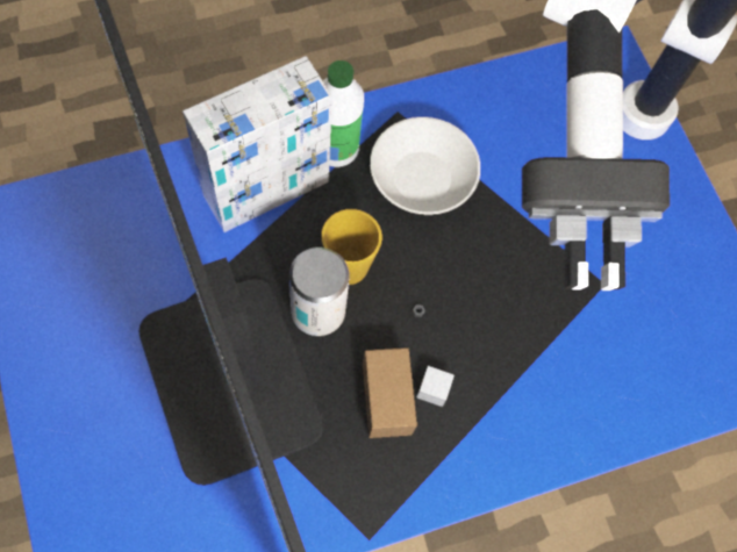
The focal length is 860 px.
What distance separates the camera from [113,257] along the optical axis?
1.062m

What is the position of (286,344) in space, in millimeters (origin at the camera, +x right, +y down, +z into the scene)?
(-98, 82, 1022)

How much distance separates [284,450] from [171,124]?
1.326 m

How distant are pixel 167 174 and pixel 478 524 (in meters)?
1.391

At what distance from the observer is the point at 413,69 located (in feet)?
7.259

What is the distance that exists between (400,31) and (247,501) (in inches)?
62.40

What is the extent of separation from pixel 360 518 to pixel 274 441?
5.16 inches

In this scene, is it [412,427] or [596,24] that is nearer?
[596,24]

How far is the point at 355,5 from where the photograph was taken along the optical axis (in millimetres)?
2277

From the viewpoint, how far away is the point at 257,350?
1.017m

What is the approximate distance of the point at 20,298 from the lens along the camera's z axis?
1034mm

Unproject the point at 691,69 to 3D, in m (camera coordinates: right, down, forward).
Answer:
(0.389, -0.249, 1.055)

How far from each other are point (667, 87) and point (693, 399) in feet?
1.268

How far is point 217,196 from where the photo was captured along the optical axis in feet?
3.264

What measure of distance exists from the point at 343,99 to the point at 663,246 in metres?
0.455

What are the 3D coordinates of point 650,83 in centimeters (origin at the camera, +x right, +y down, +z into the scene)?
(35.7, -24.4, 110.5)

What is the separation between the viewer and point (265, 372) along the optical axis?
39.68 inches

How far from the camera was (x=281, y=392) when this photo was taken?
3.281 feet

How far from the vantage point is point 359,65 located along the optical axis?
86.86 inches
